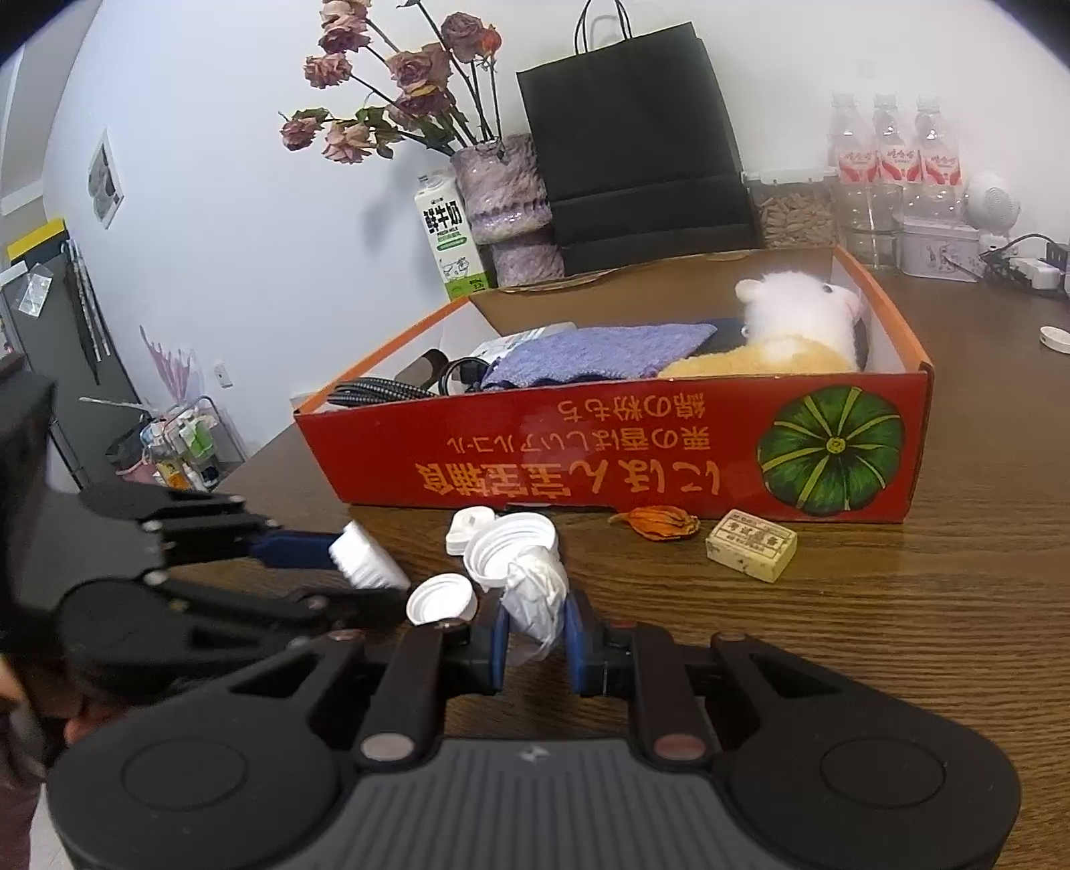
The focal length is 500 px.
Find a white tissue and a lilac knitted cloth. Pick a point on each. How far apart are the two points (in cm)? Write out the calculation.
White tissue: at (536, 581), depth ≈ 13.7 cm
Lilac knitted cloth: at (596, 351), depth ≈ 26.3 cm
Gap across the image ≈ 10.4 cm
Depth gap = 26.3 − 13.7 = 12.6 cm
Distance = √(gap across the image² + depth gap²) = √(10.4² + 12.6²) = 16.3 cm
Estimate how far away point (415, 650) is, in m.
0.082
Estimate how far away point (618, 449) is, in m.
0.201
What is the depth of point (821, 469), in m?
0.169
